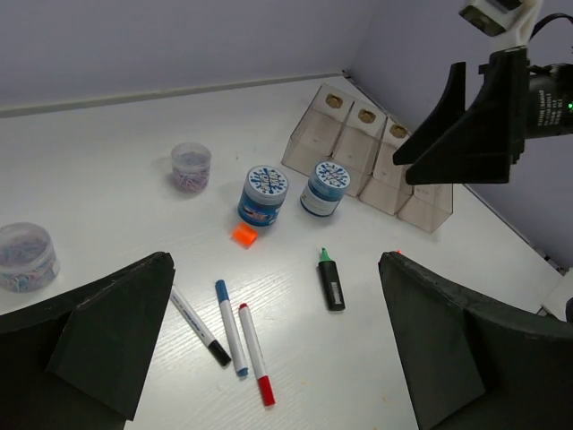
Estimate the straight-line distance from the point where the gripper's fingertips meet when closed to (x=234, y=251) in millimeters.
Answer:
359

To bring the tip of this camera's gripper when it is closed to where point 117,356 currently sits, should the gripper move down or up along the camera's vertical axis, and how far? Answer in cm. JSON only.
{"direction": "down", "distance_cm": 2.5}

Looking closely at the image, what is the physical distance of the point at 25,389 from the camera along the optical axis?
6.9 centimetres

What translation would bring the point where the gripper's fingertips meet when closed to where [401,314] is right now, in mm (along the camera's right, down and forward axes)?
(46, 18, -25)

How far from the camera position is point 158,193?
525 millimetres

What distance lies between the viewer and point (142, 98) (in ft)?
2.168

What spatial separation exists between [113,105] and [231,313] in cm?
43.7

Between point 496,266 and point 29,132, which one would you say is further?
point 496,266

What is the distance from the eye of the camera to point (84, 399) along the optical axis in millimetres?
88

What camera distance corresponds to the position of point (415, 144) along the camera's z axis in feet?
1.271

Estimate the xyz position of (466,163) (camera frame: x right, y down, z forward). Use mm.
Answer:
(150, -48, 293)

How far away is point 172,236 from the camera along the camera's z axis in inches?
19.06

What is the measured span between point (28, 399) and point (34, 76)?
0.653 meters

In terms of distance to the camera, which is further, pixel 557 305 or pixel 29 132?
pixel 557 305

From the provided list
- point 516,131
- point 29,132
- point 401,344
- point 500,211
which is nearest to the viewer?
point 401,344

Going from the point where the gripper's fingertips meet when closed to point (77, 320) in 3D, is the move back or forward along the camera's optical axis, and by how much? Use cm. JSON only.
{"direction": "back", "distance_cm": 6.5}

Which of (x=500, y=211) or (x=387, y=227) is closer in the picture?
(x=387, y=227)

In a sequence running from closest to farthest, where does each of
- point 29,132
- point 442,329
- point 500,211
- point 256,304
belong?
point 442,329 → point 256,304 → point 29,132 → point 500,211

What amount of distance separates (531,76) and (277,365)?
1.275ft

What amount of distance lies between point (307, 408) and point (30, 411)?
37.6 cm

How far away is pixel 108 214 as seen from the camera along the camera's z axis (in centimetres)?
47.7

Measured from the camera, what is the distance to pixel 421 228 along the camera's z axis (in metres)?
0.646

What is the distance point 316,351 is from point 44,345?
1.326 feet

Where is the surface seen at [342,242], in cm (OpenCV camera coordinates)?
(8.7, 3.6, 57.1)

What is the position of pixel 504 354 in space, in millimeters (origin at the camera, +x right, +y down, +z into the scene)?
(40, 25, 64)

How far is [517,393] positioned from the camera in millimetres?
63

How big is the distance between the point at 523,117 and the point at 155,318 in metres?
0.304
